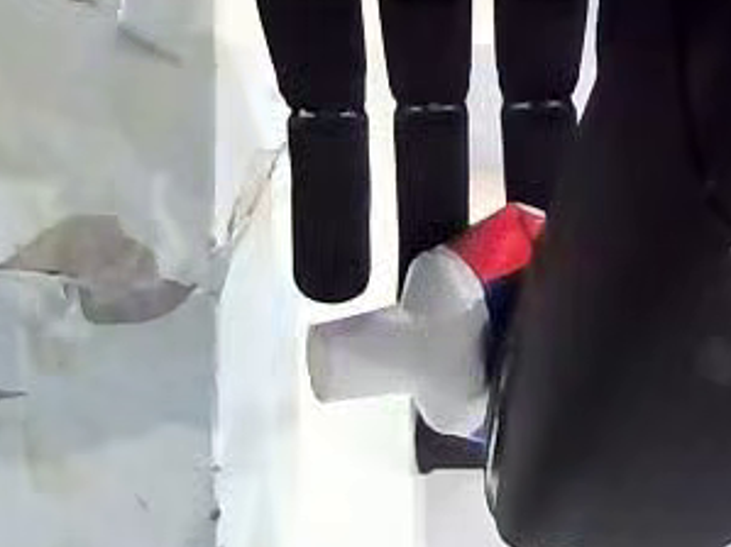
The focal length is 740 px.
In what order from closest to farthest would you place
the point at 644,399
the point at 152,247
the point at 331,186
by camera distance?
the point at 644,399
the point at 331,186
the point at 152,247

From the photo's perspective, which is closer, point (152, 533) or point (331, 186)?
point (331, 186)

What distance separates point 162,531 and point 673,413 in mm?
194

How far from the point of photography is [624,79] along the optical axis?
0.168 feet

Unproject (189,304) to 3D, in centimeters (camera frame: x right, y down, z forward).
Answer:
(-4.6, 0.8, 22.2)

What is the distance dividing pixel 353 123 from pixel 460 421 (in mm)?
56

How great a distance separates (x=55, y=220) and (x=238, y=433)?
78mm

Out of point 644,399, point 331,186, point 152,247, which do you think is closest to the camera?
point 644,399

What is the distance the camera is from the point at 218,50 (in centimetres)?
22.2

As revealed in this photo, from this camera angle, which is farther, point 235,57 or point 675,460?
point 235,57

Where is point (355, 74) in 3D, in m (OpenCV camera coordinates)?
(-0.002, -0.034, 0.130)

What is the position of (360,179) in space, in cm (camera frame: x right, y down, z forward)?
(-0.1, -1.7, 13.9)

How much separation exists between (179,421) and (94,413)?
0.023 meters

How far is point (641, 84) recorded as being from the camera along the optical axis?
49 mm

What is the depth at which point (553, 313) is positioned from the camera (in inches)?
2.53

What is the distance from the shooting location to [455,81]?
0.433 ft

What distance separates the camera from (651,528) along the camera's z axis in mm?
70

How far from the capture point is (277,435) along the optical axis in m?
0.267

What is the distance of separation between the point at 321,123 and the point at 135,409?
0.123 m

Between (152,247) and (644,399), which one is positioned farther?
(152,247)

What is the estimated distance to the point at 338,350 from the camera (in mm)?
124

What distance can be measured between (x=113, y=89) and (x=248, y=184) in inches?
1.72

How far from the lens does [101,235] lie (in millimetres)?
227
